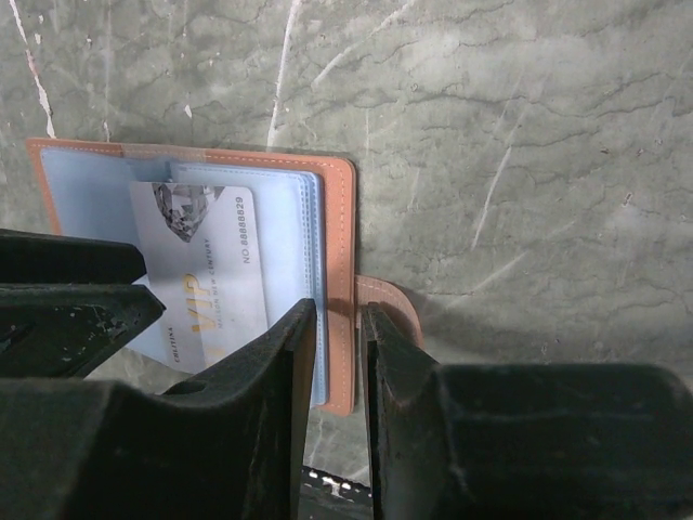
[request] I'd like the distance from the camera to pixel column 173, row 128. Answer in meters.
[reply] 0.16 meters
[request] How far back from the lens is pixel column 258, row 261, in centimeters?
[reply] 15 centimeters
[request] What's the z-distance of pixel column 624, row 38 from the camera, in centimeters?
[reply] 10 centimeters
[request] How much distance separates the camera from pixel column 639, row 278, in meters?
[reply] 0.12 meters
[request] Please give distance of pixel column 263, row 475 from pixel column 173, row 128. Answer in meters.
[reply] 0.14 meters
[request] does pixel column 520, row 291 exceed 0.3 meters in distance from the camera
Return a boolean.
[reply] false
